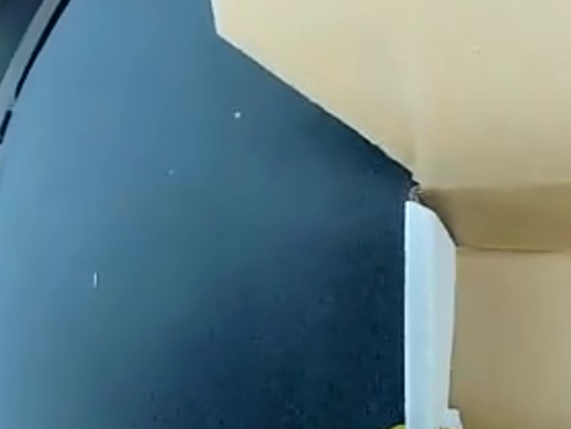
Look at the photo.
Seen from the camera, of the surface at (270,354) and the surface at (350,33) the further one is the surface at (270,354).
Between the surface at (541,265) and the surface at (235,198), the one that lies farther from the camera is the surface at (235,198).
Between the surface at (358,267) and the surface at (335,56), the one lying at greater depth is the surface at (358,267).
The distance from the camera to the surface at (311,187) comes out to 14.6 centimetres.
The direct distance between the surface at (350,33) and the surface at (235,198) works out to 10.2 centimetres.
